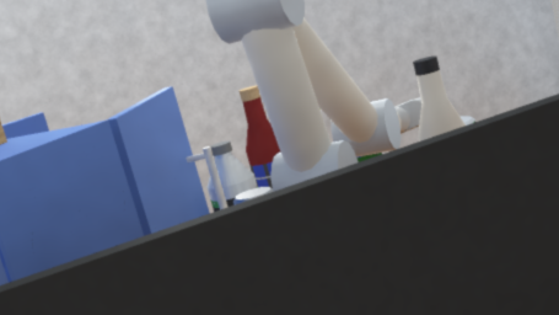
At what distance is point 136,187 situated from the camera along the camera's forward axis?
958 mm

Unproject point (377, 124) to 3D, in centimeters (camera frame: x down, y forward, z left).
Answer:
(-4.8, 131.2, -14.5)

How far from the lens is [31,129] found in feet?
4.50

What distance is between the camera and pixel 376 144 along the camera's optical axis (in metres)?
1.32

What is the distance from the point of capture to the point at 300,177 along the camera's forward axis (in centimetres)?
102.6

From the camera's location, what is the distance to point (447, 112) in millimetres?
1102

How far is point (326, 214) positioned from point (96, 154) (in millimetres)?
333

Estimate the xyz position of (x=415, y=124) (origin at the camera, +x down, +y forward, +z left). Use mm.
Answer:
(-53, 1462, -224)

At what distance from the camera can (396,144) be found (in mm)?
1341

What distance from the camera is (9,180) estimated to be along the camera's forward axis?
0.84 meters

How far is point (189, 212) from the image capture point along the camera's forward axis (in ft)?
3.65

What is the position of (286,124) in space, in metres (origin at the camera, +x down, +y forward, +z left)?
(-0.037, 1.005, -0.008)

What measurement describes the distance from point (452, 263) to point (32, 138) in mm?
501

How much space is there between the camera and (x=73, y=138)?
0.90 m
